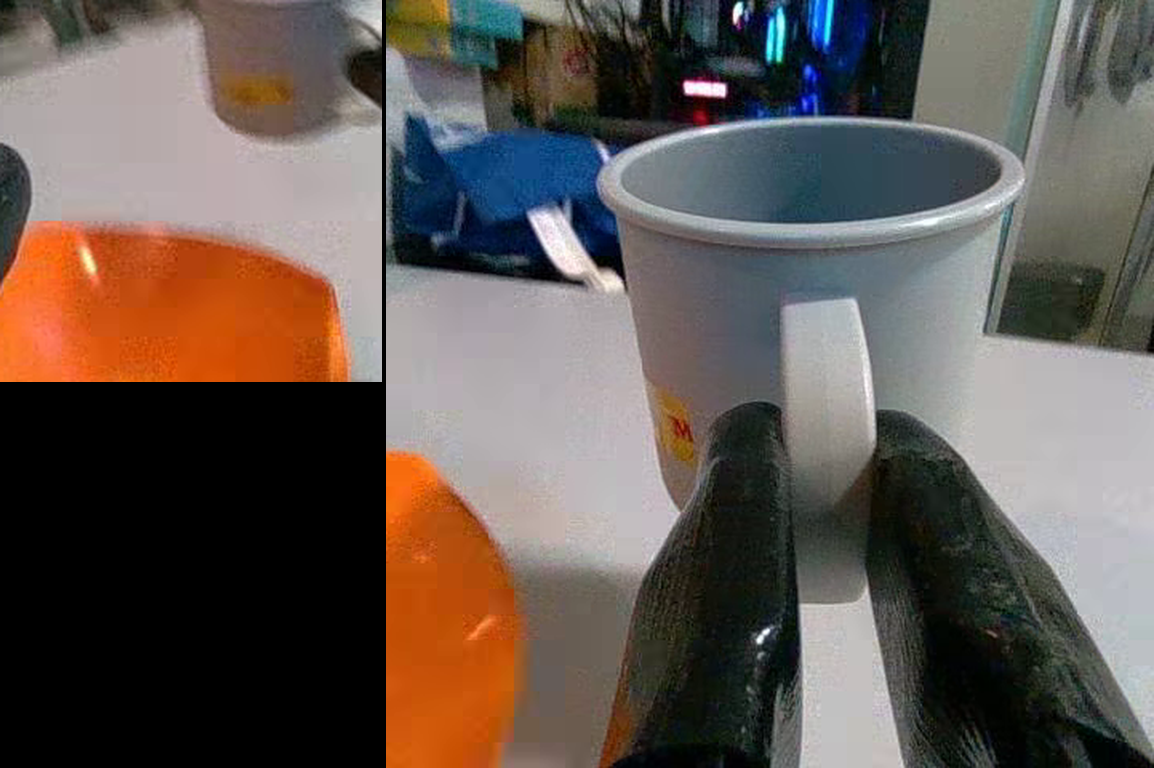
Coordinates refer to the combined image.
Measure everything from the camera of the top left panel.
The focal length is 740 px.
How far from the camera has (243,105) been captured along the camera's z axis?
1.053 ft

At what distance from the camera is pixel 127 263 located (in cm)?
33.5

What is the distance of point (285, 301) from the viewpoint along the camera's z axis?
0.955 feet

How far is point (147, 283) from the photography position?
33.2 cm

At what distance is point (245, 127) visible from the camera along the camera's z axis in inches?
12.95

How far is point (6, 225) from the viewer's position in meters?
0.098

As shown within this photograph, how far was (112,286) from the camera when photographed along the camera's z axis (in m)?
0.336

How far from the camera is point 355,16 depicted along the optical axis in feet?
0.917
